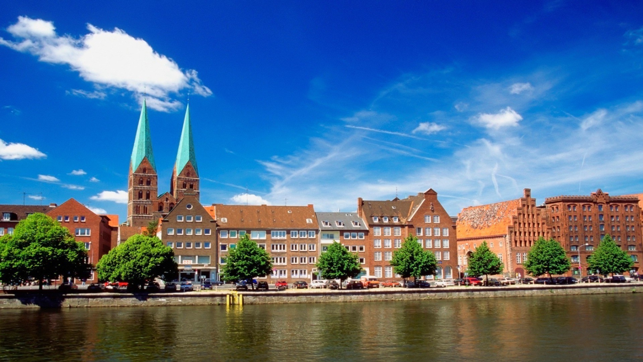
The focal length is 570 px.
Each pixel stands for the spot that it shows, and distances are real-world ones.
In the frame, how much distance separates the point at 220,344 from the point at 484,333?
2379 centimetres

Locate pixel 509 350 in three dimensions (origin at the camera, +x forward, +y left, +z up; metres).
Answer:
(43.75, -14.55, -13.08)

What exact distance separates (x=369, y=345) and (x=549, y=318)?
27.0 meters

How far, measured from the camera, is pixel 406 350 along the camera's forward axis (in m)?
43.8

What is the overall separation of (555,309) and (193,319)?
146 feet

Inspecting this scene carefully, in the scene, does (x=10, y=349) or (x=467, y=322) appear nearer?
(x=10, y=349)

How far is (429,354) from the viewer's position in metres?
42.2

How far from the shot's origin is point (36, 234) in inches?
3113

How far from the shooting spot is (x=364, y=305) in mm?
79125

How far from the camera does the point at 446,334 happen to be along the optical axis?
169 ft

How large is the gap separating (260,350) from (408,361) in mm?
11820

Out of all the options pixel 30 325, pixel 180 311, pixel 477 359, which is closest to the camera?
pixel 477 359

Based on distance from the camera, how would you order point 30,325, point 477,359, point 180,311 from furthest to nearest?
point 180,311
point 30,325
point 477,359

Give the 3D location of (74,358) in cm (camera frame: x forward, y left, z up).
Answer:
(4159, 1816, -1302)

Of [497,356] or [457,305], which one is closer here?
[497,356]

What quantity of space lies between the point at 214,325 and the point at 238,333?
6.26 metres

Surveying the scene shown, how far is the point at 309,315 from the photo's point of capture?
221 ft

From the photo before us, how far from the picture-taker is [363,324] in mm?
58312

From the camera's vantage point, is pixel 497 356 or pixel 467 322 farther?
pixel 467 322

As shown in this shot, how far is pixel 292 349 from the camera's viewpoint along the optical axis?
1762 inches

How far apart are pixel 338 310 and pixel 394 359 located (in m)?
32.5

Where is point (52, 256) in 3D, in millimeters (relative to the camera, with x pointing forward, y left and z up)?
(78188, 37105, -10473)

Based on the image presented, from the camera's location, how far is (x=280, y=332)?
175ft
